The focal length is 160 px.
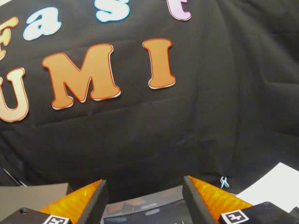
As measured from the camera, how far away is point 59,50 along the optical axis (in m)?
0.687

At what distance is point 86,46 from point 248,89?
100.2 cm

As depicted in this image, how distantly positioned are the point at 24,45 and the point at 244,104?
4.671 ft

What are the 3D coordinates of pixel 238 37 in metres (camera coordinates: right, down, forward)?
(0.600, -0.579, 0.821)

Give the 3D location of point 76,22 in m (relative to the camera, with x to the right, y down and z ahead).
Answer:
(-0.392, -0.572, 0.671)

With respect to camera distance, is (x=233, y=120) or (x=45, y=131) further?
(x=233, y=120)

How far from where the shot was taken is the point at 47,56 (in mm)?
673

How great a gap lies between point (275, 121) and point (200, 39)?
75.6 centimetres

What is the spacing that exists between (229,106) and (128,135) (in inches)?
26.96

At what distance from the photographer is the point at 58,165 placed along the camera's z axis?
828 millimetres

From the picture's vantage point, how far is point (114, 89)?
0.808 m

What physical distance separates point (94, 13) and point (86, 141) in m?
0.845

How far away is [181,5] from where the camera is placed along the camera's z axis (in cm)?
78.1

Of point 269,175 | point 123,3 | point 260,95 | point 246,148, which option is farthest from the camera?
point 246,148

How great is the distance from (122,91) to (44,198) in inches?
26.56

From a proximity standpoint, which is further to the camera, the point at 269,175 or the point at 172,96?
the point at 172,96

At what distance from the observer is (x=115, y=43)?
2.478ft

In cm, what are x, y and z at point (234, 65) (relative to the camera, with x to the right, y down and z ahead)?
(57.8, -36.6, 91.6)

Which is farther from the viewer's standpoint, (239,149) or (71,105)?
(239,149)

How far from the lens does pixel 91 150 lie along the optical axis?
2.787 ft

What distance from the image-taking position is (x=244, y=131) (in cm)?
94.1

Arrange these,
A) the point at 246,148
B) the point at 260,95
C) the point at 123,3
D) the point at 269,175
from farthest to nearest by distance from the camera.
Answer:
the point at 246,148, the point at 260,95, the point at 123,3, the point at 269,175

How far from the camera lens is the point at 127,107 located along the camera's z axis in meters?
0.847
